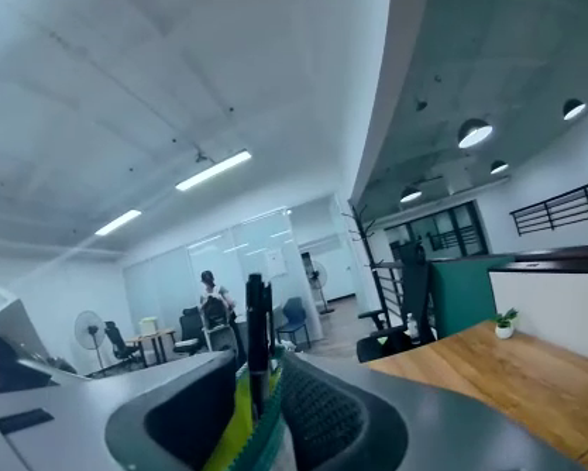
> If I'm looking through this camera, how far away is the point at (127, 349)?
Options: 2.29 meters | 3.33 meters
3.33 meters
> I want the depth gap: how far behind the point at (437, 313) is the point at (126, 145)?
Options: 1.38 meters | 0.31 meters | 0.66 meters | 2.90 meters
1.38 meters
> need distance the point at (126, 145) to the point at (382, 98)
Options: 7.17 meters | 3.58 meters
3.58 meters
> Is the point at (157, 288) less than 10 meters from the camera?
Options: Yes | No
Yes
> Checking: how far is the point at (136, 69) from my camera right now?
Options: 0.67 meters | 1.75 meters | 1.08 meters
1.75 meters
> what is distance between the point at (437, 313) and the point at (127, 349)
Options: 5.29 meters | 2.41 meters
5.29 meters
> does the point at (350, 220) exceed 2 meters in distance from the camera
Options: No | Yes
Yes
